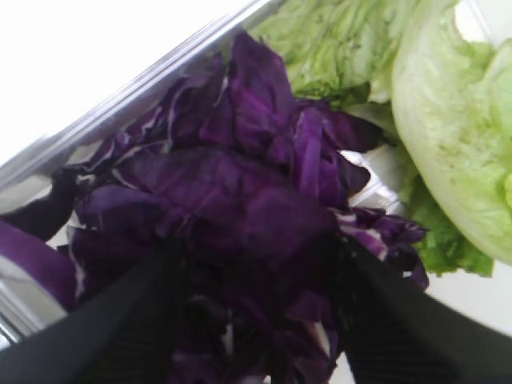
The forward distance from the fingertips along the tool axis to the purple cabbage at pixel (232,201) is 1.3cm.
In the left-right direction, the purple cabbage at pixel (232,201) is displaced from the claw by 0.9cm to the left.
